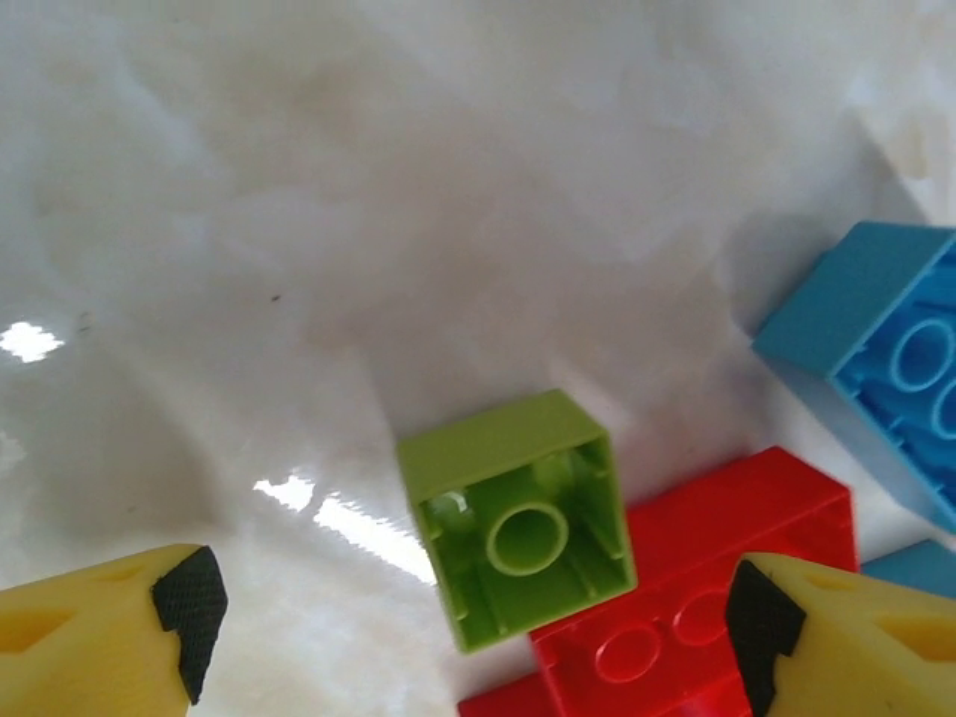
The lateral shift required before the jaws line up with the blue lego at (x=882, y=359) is 7 cm to the right.
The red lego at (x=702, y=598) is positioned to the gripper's right.
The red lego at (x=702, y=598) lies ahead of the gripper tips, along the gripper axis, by 1 cm.
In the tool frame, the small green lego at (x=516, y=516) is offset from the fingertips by 1 cm to the right, 0 cm up and 1 cm forward.
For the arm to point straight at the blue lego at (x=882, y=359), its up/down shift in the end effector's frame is 3 cm up.
